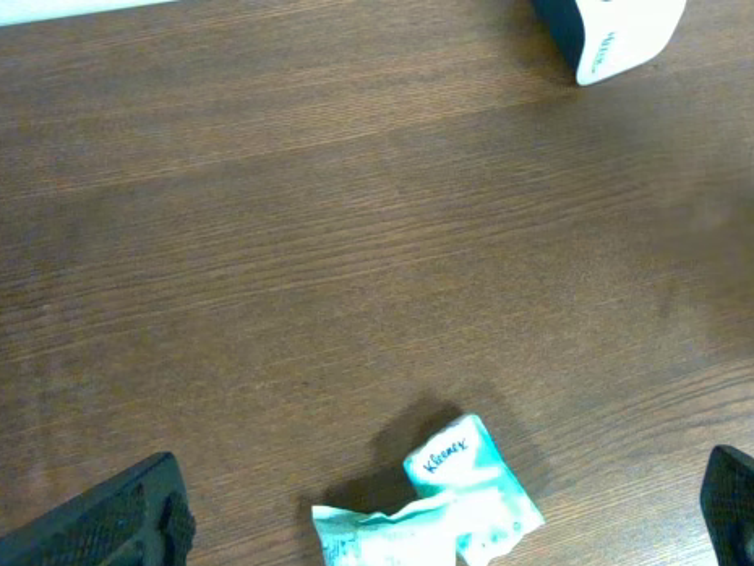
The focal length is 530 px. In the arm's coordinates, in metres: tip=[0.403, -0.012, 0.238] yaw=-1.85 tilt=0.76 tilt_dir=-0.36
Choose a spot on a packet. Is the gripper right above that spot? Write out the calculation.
Packet: pixel (454, 464)
Where the gripper would land: (416, 462)
Offset right in the picture ≈ 0.022 m
Offset up in the picture ≈ -0.001 m
Picture right, in the arm's axes = (cos(yaw), sin(yaw)) = (cos(-1.85), sin(-1.85)) = (-0.276, -0.961)
Picture up, in the arm's axes = (-sin(yaw), cos(yaw)) = (0.961, -0.276)
Move = offset right * picture right + offset up * picture up = 0.022 * (-0.276, -0.961) + (-0.001) * (0.961, -0.276) = (-0.007, -0.021) m
Goal = tip + move = (0.403, -0.012) + (-0.007, -0.021) = (0.396, -0.033) m
Distance to move = sqrt((-0.007)^2 + (-0.021)^2) = 0.022 m
Lined up (within 0.02 m)? 0.022 >= 0.02, so no
